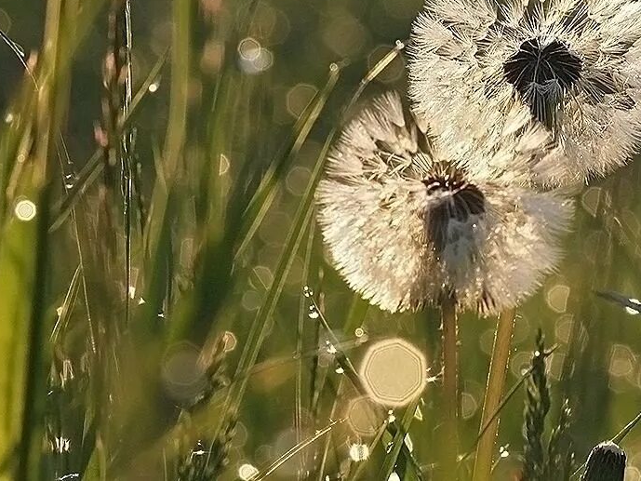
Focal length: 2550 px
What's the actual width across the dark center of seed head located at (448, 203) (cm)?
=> 1.0 cm
